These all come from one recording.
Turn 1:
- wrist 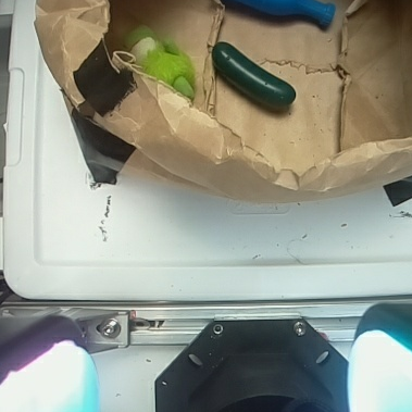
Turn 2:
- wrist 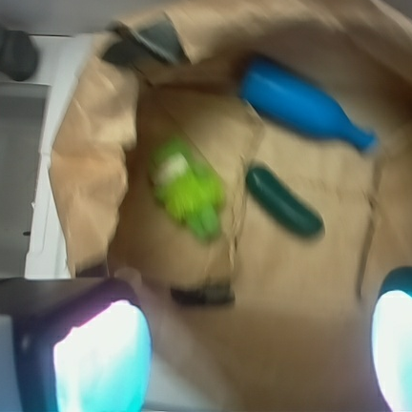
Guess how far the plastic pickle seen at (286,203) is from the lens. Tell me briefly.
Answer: Close to 23.8 cm.
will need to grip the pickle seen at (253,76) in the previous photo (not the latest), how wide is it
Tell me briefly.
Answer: 2.4 cm
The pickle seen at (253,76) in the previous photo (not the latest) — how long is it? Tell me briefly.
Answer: 7.4 cm.
